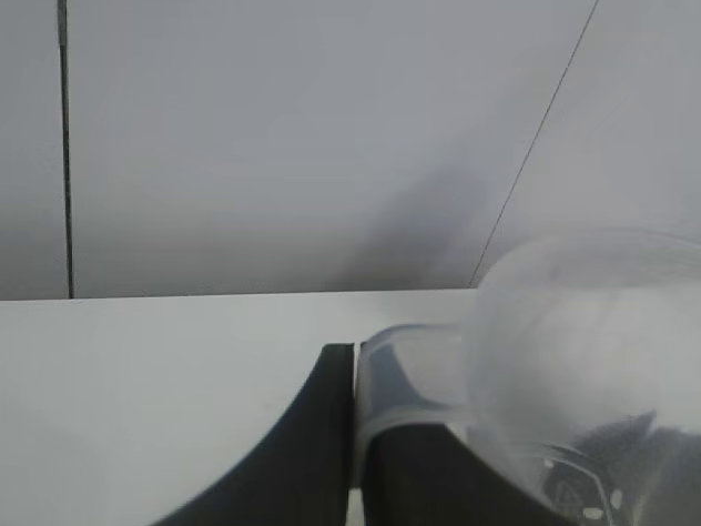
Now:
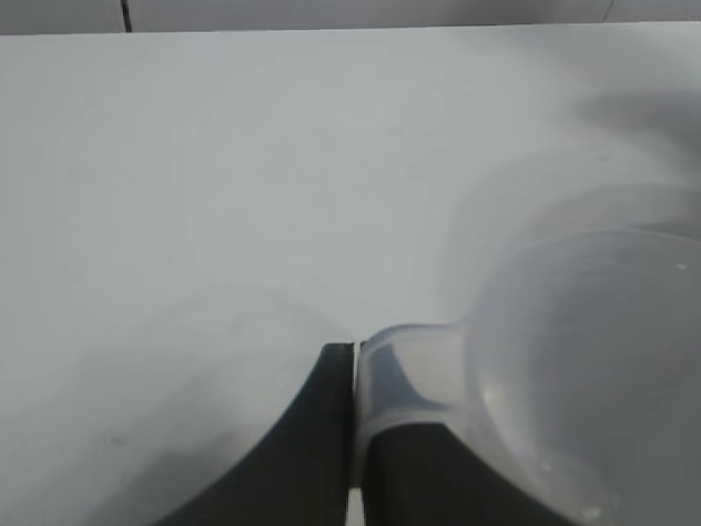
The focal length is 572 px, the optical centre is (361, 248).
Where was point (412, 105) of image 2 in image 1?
[284, 373]
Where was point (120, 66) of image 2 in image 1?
[44, 325]
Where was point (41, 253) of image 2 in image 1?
out of view
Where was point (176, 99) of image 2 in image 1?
[85, 363]
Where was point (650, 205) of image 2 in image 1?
hidden
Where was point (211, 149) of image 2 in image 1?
[102, 419]
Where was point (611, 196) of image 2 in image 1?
hidden
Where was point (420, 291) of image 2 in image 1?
out of view
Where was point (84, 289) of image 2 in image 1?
out of view
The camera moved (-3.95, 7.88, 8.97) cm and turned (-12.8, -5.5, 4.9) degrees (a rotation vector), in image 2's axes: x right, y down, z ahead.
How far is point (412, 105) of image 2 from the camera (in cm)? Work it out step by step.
Match in image 1: (284, 373)
Lens distortion: small
Without the rotation = (284, 373) rotated by (12.8, 5.5, -4.9) degrees = (346, 246)
Shift in y = 246 - 105 = 141 px
Pixels from centre = 246 - 248 = -2 px
Depth = (focal length * move down - pixels from centre * move ahead) / shift = (572 * 7.88 - (-2) * 8.97) / 141 = (4507.36 - (-17.94)) / 141 = 4525.3 / 141 = 32.1 cm
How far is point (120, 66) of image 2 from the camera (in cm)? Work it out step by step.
Match in image 1: (44, 325)
Lens distortion: small
Without the rotation = (44, 325) rotated by (12.8, 5.5, -4.9) degrees = (117, 219)
Shift in y = 219 - 66 = 153 px
Pixels from centre = 219 - 248 = -29 px
Depth = (focal length * move down - pixels from centre * move ahead) / shift = (572 * 7.88 - (-29) * 8.97) / 153 = (4507.36 - (-260.13)) / 153 = 4767.49 / 153 = 31.2 cm
